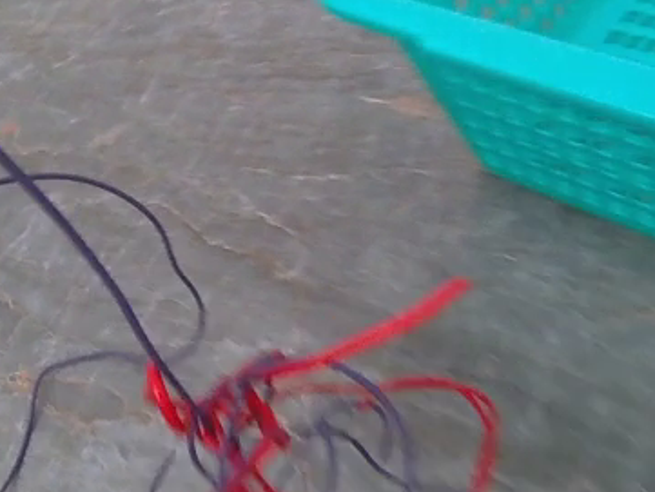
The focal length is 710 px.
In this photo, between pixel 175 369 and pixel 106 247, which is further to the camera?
pixel 106 247

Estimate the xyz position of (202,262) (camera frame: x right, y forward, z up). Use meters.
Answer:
(-0.054, 0.314, -0.008)

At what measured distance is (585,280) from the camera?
25.1cm

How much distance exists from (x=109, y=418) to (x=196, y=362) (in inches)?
1.57

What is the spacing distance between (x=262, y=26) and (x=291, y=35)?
24mm

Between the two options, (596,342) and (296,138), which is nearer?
(596,342)

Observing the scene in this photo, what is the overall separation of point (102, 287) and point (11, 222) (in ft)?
0.271

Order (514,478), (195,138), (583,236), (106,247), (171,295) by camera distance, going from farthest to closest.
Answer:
(195,138) > (106,247) > (171,295) > (583,236) > (514,478)

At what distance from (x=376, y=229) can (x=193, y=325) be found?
0.279ft

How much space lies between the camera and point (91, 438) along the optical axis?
276mm

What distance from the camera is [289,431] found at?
25.1 cm

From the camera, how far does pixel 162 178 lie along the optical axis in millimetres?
355

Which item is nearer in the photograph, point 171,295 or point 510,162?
point 510,162

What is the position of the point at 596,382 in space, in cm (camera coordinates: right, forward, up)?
(8.9, 22.7, -4.5)

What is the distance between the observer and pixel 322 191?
0.317 meters

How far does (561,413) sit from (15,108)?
361mm

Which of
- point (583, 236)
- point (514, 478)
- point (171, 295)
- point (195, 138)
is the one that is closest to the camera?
point (514, 478)

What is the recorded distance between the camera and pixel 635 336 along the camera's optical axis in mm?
232

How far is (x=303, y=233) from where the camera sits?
306mm

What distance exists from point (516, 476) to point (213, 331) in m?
0.133

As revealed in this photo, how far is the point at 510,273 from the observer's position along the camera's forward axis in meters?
0.262

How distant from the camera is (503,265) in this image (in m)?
0.265

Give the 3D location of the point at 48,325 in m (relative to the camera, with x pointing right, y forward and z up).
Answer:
(-0.123, 0.320, -0.036)
